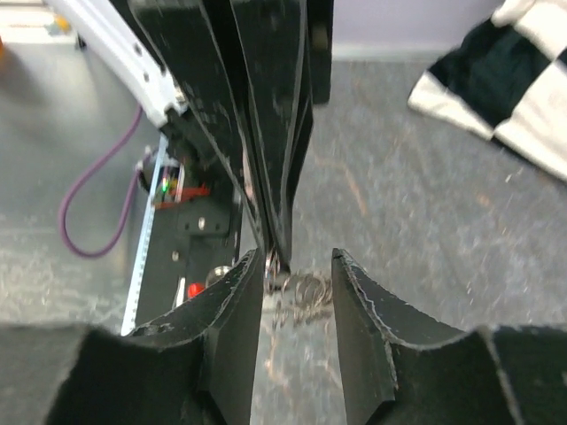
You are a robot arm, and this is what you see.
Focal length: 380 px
If I'm looking through this camera, how far away is the surface at (236, 358)?
=> That's 8.7 centimetres.
I want to know how far the surface at (369, 262) is from the camera.
=> 48.6 centimetres.
Taking depth into account, what's the distance between the surface at (210, 308) and the surface at (219, 346)?
=> I'd say 2.0 centimetres.
what is distance of the surface at (291, 82) to the camera
=> Its depth is about 13.2 centimetres.
